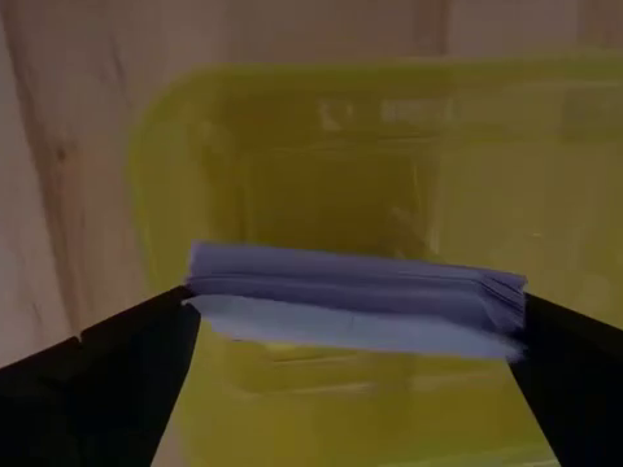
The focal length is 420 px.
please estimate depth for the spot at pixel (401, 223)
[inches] That's 6.4in.
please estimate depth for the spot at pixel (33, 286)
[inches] That's 6.2in.
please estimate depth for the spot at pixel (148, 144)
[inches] That's 5.7in.
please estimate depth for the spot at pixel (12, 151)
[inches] That's 5.6in.
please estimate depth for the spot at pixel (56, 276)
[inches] That's 6.2in.
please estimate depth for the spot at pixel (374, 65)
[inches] That's 5.6in.
